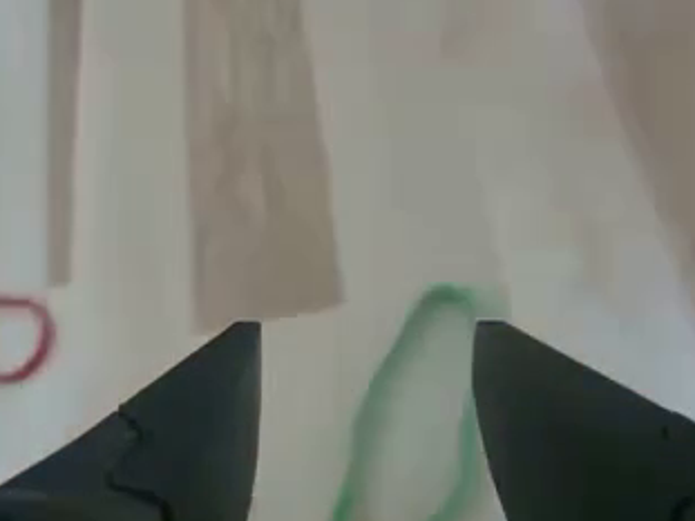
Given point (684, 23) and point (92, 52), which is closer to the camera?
point (684, 23)

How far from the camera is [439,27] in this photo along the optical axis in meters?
0.24

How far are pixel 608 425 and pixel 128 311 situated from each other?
0.18 meters

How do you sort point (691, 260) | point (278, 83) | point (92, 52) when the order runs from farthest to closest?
point (92, 52)
point (278, 83)
point (691, 260)

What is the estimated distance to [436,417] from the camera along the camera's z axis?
194mm

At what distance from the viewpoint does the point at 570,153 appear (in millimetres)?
213

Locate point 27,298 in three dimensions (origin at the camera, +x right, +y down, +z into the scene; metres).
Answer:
(-0.106, 0.013, 0.235)

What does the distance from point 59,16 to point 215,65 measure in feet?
0.26

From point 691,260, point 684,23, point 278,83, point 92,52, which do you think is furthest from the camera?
point 92,52

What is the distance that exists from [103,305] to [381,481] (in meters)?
0.10

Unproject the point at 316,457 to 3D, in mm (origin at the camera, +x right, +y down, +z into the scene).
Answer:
(-9, 52, 197)

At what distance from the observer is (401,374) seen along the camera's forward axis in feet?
0.66

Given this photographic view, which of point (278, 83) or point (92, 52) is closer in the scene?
point (278, 83)

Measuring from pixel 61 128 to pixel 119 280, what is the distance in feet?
0.23

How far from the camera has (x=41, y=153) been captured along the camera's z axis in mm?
257

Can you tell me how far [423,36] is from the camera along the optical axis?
0.24 m

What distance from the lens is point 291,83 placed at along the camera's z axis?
0.24m

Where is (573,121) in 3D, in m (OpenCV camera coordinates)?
(0.066, -0.041, 0.216)

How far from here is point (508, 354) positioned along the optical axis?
0.313ft

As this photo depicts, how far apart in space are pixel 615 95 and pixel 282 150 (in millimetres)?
102

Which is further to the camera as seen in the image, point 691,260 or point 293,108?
point 293,108

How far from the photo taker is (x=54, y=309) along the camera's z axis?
232mm

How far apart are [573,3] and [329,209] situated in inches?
3.99
